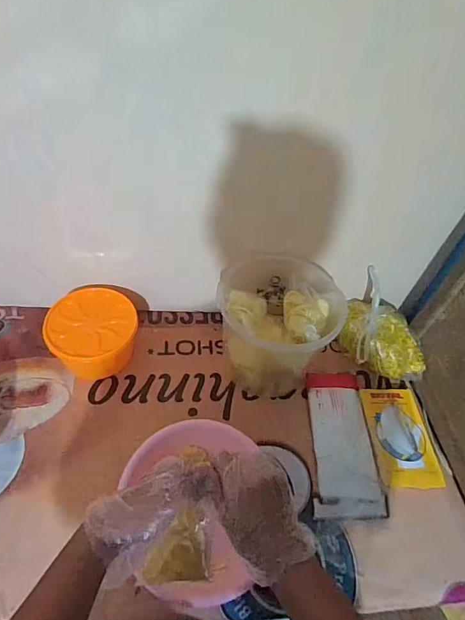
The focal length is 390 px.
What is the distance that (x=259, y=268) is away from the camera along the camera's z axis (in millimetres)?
882

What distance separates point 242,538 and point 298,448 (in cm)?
38.7

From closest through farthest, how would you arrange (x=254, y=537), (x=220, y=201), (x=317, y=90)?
(x=254, y=537), (x=317, y=90), (x=220, y=201)

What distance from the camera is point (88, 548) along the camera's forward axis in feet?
1.338

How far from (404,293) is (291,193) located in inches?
17.10

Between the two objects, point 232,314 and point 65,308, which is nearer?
point 232,314

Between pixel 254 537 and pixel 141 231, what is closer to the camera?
pixel 254 537

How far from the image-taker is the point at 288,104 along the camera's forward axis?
0.681 m

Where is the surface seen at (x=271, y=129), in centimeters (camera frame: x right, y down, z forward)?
(6.9, -32.4, 69.2)

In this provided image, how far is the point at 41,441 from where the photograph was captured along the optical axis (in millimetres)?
781

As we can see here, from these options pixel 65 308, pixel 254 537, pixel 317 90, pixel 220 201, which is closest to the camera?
pixel 254 537

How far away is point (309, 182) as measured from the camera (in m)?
0.757

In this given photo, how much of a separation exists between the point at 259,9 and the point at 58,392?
819 mm

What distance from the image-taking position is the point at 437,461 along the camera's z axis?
0.839 m

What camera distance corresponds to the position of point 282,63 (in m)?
0.648

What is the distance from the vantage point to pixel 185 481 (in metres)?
0.489

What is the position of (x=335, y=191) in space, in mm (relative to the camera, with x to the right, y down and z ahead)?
(201, -234, 771)

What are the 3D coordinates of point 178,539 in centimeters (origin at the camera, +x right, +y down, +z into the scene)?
(-7.0, 29.7, 52.2)

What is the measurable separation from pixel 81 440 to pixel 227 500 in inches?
17.14

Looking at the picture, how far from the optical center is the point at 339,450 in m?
0.830

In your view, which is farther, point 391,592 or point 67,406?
point 67,406

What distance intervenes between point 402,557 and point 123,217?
848 mm

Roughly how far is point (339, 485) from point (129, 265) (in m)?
0.652
